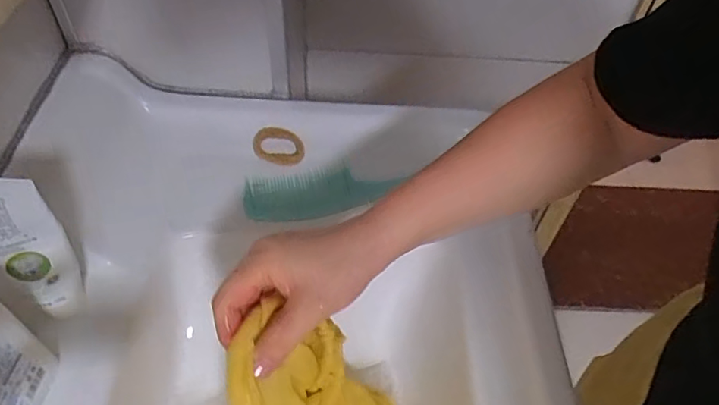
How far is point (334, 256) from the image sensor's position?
357mm

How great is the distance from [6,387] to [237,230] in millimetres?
227

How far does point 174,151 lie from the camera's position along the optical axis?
1.819 ft

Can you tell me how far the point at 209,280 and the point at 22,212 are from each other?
0.196 meters

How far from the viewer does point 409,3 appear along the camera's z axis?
767mm

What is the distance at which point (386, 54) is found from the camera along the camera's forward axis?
33.16 inches

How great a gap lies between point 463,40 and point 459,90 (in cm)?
9.1

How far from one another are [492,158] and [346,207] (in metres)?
0.206

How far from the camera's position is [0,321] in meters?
0.345

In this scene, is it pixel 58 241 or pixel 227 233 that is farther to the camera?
pixel 227 233

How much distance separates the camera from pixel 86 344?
0.454 metres

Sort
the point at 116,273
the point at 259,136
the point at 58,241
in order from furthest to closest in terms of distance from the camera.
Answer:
the point at 259,136, the point at 116,273, the point at 58,241

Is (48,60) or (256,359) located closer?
(256,359)

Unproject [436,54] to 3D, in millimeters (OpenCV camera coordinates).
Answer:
(123, -238, 855)

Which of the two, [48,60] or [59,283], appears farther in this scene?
[48,60]

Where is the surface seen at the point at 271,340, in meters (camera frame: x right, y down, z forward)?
(-0.057, 0.090, 0.347)

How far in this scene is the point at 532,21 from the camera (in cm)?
86.4

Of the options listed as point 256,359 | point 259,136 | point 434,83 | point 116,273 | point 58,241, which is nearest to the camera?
point 256,359

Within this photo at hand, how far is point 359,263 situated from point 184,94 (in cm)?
34.2

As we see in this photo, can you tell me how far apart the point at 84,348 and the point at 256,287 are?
206mm

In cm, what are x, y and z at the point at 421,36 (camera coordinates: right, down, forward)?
(9.6, -25.6, 82.4)

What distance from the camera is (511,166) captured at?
381 millimetres

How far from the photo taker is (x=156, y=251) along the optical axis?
1.632 ft
